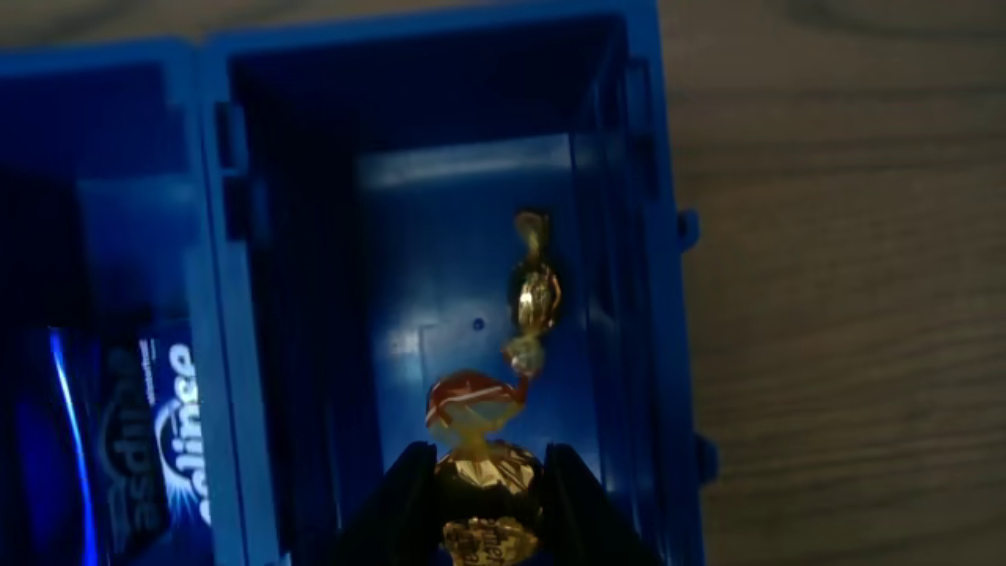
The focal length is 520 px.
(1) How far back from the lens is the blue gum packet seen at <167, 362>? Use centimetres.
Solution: 17.0cm.
